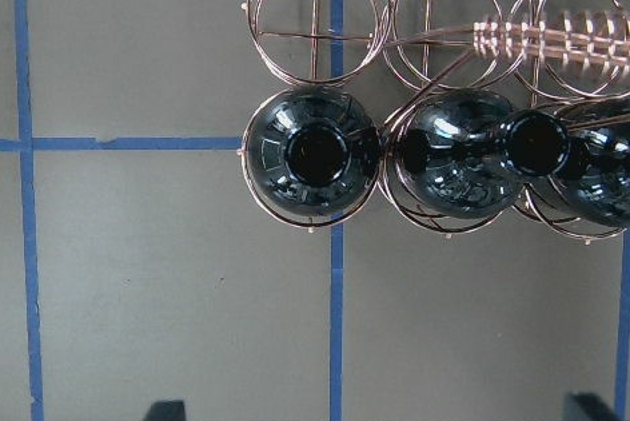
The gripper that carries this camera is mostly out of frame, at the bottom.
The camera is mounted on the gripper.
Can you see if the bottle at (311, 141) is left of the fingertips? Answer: yes
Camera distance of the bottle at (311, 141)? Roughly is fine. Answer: about 23 centimeters
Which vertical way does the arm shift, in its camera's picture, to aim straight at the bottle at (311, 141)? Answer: up
